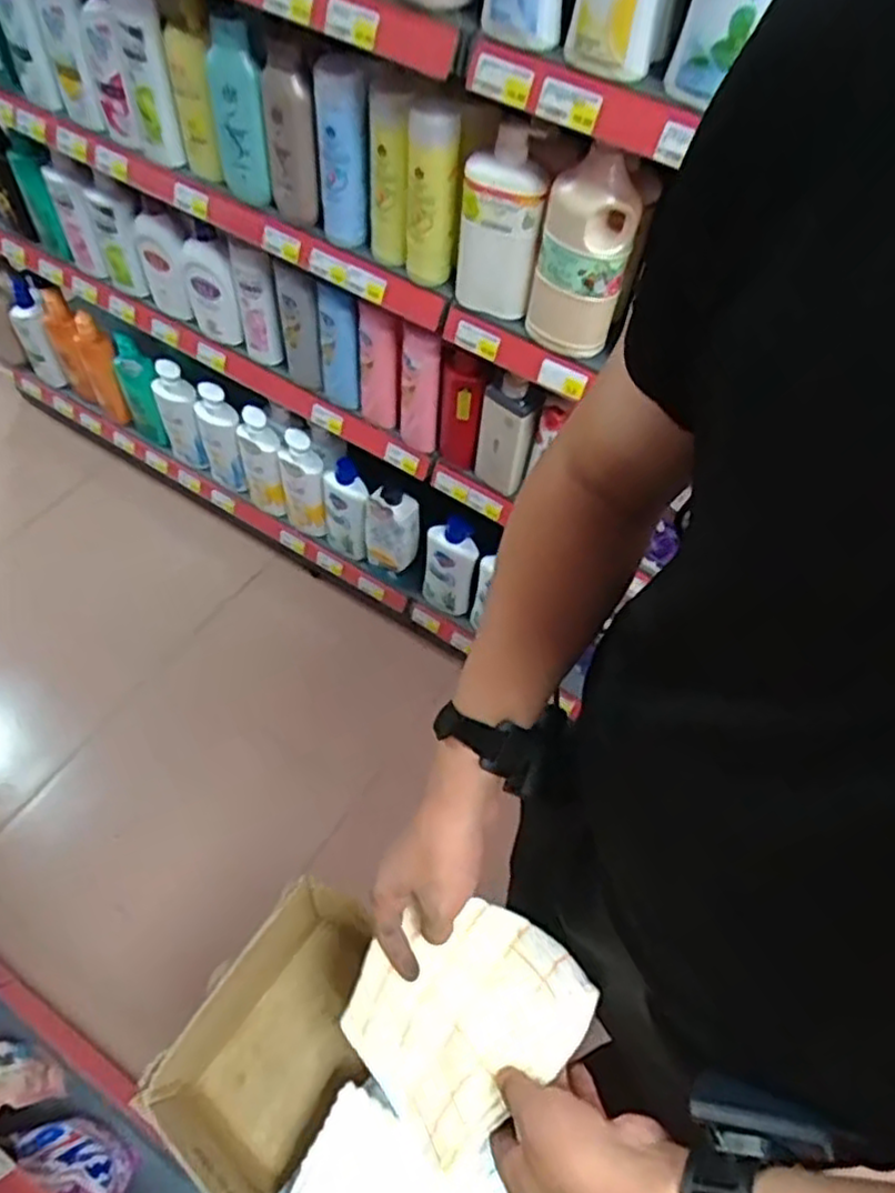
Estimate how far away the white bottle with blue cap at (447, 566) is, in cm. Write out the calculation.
Endpoints: (456, 515), (448, 616)
True span ≈ 18.5 cm
Apparent span = √((456 - 448)² + (616 - 515)²) = 101 px
Focal length ≈ 770 px
Distance = focal length · true span / apparent span = 770 · 18.5 / 101 = 141.0 cm
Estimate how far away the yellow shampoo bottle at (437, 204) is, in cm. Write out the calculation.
Endpoints: (436, 98), (429, 288)
True span ≈ 22.8 cm
Apparent span = √((436 - 429)² + (288 - 98)²) = 190 px
Distance = focal length · true span / apparent span = 770 · 22.8 / 190 = 92.4 cm
